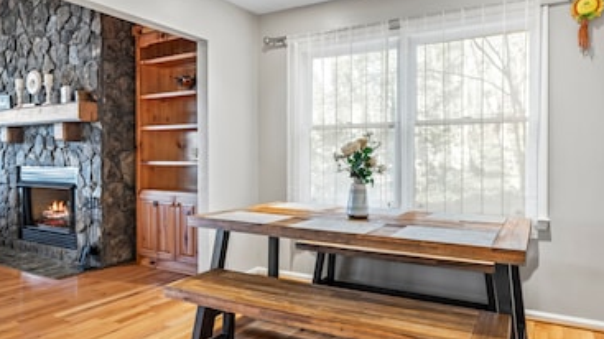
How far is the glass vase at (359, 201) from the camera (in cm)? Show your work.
Opposite edges: (357, 179), (357, 219)
Real size ~ 23.2 cm
Apparent size = 219 - 179 = 40 px
Focal length ~ 410 px
Distance = focal length * real size / apparent size = 410 * 23.2 / 40 = 237.8 cm
